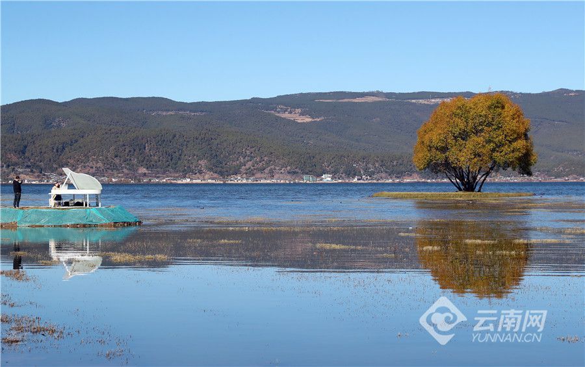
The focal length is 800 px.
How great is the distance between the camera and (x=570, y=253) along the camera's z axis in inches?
1320

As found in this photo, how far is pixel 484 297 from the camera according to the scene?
2158cm

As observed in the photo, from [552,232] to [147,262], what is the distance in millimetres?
25308

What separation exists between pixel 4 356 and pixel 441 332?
359 inches

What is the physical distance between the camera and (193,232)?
46188 millimetres

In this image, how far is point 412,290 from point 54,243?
2083cm

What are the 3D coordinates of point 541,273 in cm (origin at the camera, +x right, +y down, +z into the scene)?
(839, 303, 2705)

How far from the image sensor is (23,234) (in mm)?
43156

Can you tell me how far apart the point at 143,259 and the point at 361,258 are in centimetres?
853

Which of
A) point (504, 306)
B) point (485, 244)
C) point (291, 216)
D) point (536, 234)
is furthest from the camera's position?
point (291, 216)

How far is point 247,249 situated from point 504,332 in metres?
19.4

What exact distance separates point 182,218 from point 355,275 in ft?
121

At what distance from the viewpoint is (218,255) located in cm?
3316

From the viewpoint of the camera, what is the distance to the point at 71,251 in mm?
34188

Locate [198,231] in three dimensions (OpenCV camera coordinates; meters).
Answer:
(-5.48, 2.80, 46.72)

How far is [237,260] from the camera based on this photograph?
3122 centimetres

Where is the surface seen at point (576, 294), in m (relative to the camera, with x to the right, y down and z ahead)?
(7.99, 3.13, 22.56)

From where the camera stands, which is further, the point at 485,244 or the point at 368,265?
the point at 485,244

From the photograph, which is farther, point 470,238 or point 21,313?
point 470,238

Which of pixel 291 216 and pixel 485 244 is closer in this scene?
pixel 485 244

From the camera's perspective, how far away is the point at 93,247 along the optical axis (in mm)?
35719

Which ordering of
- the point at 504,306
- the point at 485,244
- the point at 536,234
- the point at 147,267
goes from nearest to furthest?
the point at 504,306 < the point at 147,267 < the point at 485,244 < the point at 536,234

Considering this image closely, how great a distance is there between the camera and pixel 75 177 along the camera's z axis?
50.0 meters
